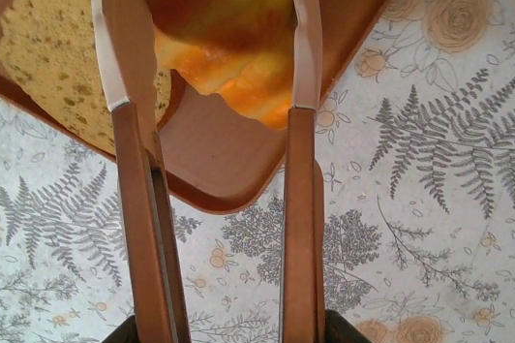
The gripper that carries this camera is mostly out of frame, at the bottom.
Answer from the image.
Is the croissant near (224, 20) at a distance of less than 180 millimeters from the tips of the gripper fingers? Yes
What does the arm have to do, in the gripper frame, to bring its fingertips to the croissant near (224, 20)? Left 2 millimeters, up 70 millimeters, forward 70 millimeters
